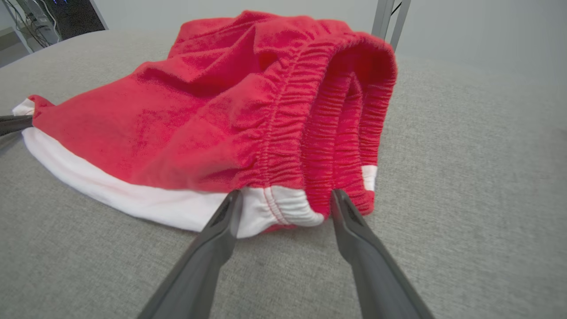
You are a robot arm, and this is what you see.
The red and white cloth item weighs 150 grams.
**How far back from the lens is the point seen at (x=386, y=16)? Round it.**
48 cm

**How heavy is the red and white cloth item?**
The red and white cloth item weighs 150 grams.

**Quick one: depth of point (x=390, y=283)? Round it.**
6 cm

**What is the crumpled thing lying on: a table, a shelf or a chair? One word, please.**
Table

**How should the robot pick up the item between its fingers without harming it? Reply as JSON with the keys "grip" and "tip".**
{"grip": "gentle pinch on a fold or edge", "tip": "lift slowly so the soft material doesn't snag or slip"}

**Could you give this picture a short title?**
Gripper Reaching for Red-and-White Fabric

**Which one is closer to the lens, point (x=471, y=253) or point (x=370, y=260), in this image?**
point (x=370, y=260)

